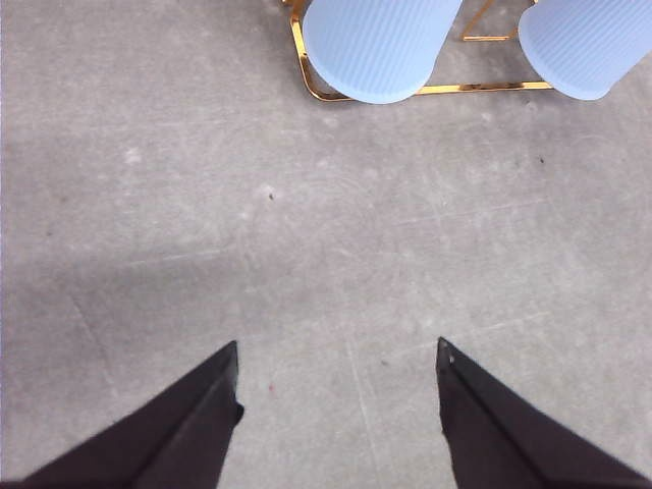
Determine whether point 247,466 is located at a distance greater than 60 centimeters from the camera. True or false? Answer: false
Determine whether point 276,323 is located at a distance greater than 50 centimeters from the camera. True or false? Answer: false
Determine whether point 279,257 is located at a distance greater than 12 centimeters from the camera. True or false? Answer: true
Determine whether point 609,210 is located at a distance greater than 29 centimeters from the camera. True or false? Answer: true
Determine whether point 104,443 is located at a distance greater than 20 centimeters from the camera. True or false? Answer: false
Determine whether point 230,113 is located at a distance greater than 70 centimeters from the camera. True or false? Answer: false
